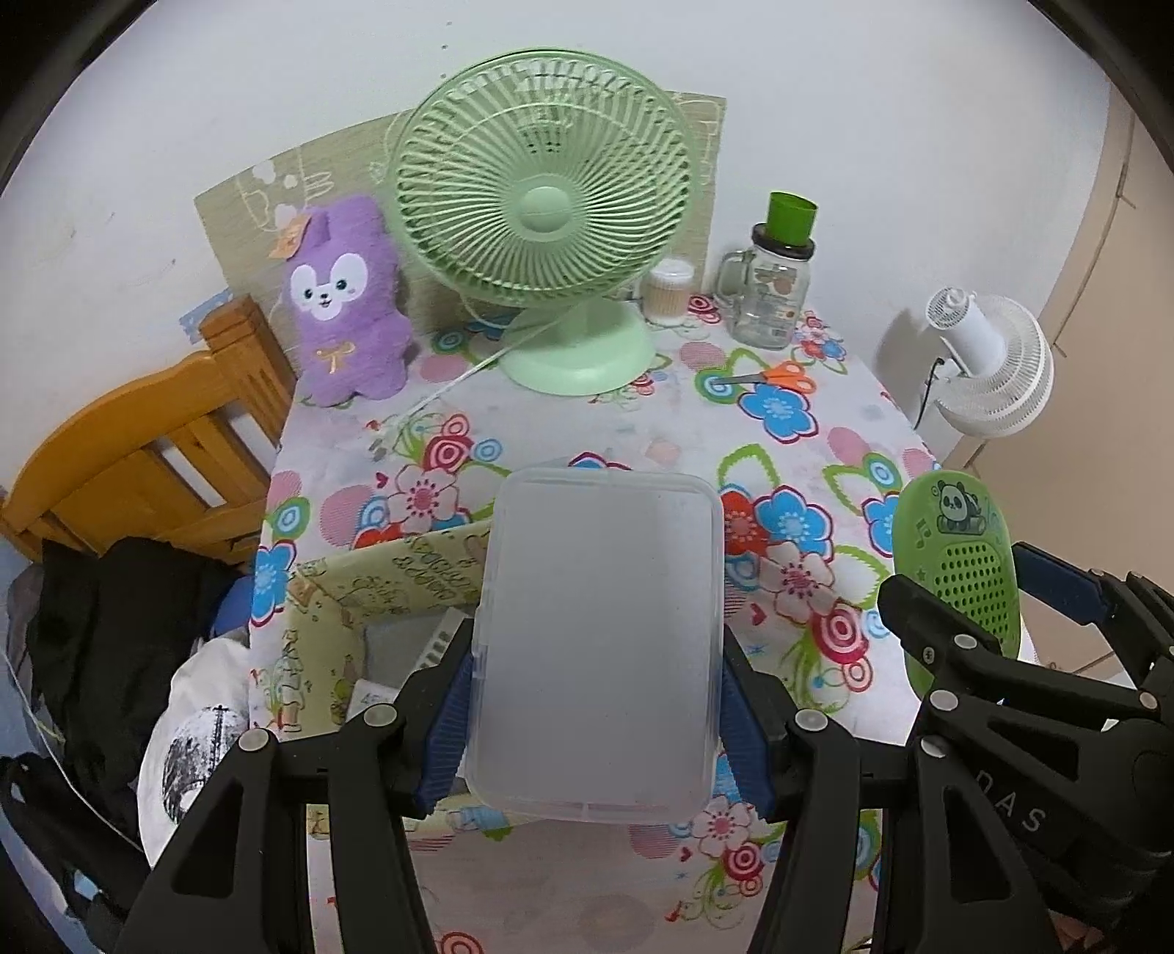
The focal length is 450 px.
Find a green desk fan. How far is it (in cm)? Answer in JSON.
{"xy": [544, 177], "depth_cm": 22.0}
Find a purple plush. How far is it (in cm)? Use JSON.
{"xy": [356, 336], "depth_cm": 38.3}
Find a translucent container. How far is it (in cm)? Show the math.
Pixel: (596, 634)
Endpoints: (474, 637), (721, 653)
Span in the image = √((721 − 474)² + (653 − 637)²) = 248 px
True span ≈ 5.6 cm
Depth = focal length × true span ÷ span in the image = 450 × 5.6 ÷ 248 = 10.2 cm
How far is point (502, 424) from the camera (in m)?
0.421
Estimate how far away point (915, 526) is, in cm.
12.9
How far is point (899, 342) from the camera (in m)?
0.729
